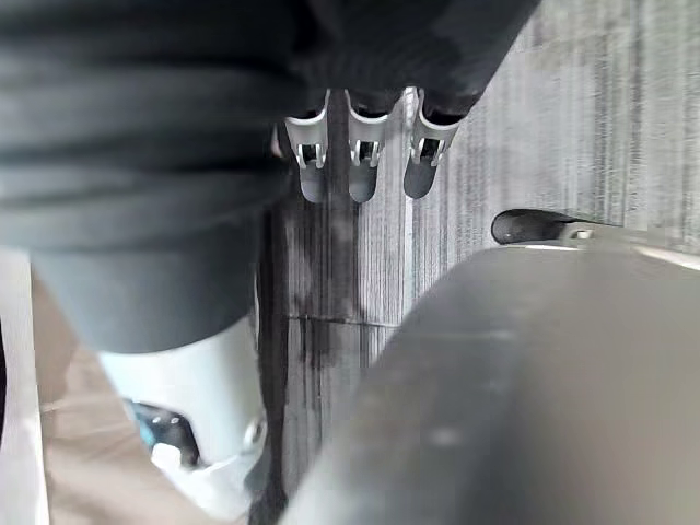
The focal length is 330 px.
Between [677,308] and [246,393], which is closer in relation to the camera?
[246,393]

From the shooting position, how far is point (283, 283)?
679 millimetres

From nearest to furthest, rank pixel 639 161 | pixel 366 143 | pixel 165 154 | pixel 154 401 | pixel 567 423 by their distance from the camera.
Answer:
pixel 165 154
pixel 154 401
pixel 567 423
pixel 366 143
pixel 639 161

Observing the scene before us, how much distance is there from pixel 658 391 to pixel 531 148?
521mm

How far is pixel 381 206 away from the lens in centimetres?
60.3

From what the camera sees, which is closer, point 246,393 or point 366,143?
point 246,393

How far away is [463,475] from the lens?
8.8cm

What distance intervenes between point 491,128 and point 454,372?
54.0 centimetres

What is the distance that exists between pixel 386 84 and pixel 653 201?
0.58 m

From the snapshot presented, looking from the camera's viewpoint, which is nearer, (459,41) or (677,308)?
(459,41)

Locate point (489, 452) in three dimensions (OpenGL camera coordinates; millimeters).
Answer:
(41, -49, -92)

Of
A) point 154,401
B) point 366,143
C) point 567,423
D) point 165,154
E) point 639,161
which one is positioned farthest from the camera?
point 639,161

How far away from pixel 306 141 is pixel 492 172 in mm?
486

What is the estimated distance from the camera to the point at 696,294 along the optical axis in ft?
0.42

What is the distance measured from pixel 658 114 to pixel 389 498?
0.63 meters

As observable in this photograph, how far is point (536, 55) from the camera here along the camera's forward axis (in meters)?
0.50

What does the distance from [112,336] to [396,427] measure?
0.08m

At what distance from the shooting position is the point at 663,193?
1.490 feet

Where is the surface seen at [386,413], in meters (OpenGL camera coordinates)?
(0.015, -0.045, -0.107)

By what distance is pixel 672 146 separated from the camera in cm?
44.5

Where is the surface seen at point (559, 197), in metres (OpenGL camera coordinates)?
(0.333, 0.120, -0.505)

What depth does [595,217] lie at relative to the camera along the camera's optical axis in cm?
48.9

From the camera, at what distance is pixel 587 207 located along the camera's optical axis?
492 millimetres
